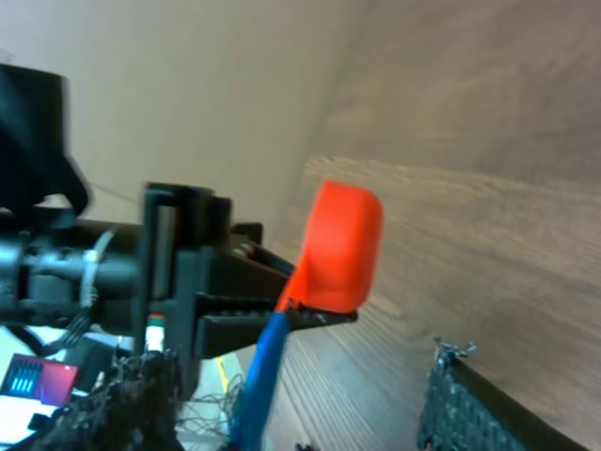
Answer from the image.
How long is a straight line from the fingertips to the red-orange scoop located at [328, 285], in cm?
8.2cm.

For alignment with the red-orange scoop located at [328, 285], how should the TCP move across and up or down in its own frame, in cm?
0.9cm to the right / 2.7cm down.

